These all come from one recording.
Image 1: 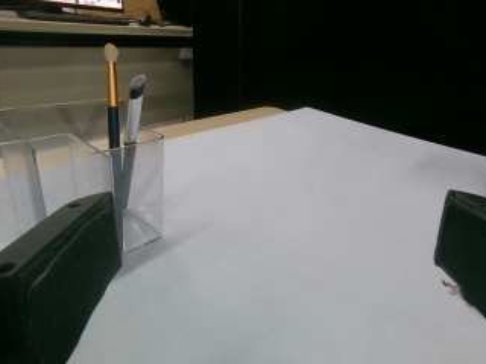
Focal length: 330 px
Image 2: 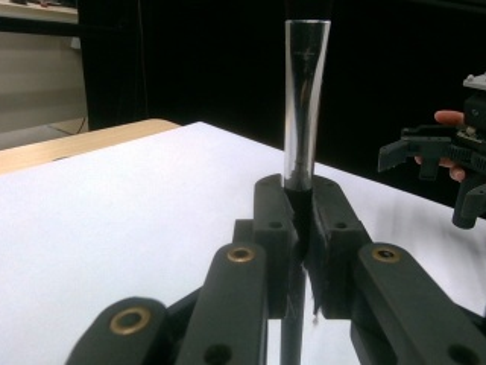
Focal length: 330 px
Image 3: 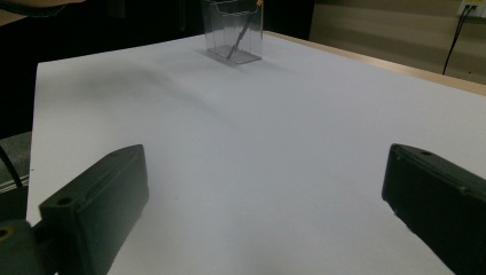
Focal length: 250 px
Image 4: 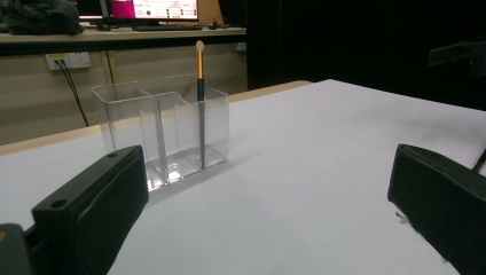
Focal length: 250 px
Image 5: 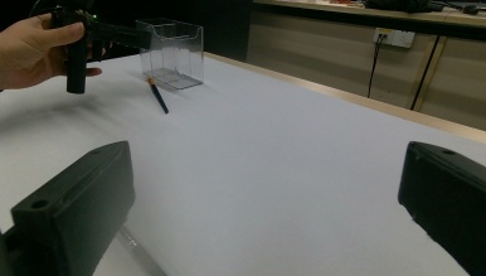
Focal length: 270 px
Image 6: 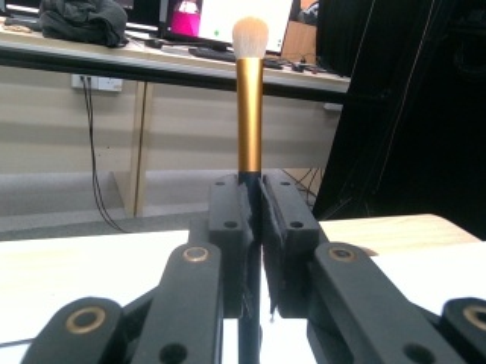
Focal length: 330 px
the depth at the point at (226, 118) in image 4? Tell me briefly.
The depth is 288 millimeters.
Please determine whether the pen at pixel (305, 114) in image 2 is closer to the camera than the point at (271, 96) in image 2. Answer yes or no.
Yes
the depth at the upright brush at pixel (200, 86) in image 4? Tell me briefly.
301 millimeters.
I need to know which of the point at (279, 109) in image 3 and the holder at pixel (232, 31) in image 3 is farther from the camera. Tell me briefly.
The holder at pixel (232, 31) in image 3, by depth.
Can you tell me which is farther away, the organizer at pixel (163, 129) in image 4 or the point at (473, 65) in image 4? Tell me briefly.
The farther one is the point at (473, 65) in image 4.
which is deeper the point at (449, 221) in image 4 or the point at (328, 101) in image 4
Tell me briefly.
The point at (328, 101) in image 4 is the farther one.
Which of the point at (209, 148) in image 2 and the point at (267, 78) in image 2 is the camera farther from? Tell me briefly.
That's the point at (267, 78) in image 2.
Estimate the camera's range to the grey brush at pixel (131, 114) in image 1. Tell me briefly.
Looks like 191 millimeters.
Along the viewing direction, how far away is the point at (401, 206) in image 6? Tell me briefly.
It's about 1421 millimeters away.
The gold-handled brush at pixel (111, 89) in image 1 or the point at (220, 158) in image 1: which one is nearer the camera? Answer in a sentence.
That would be the gold-handled brush at pixel (111, 89) in image 1.
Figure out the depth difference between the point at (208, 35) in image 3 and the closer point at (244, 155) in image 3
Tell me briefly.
The gap is 257 millimeters.
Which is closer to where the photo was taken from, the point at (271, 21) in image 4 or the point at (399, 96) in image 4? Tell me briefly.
The point at (399, 96) in image 4, I think.
